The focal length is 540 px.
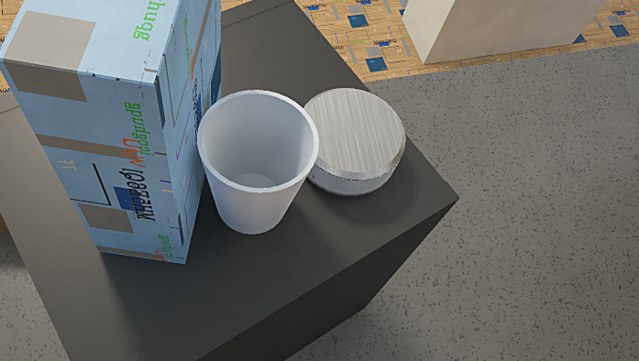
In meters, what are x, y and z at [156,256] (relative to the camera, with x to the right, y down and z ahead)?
(-0.114, 0.053, 0.372)

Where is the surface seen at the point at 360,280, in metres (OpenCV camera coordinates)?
(0.038, 0.092, 0.498)

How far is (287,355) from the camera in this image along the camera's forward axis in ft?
2.142

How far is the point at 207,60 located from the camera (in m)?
0.335

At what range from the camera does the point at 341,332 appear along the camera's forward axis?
707mm

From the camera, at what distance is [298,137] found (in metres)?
0.366

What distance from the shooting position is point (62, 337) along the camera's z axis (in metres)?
0.344

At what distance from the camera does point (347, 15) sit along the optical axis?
6.272ft

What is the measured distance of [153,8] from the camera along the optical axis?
22.5cm

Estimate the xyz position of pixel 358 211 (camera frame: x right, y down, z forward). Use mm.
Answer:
(30, 24, 424)

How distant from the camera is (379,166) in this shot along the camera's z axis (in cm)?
40.5

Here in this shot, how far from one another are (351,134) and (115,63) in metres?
0.232

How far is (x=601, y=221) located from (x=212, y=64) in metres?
0.725

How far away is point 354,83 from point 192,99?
21.6cm

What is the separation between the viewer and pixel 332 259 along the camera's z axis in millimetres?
401

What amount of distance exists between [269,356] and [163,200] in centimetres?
32.2
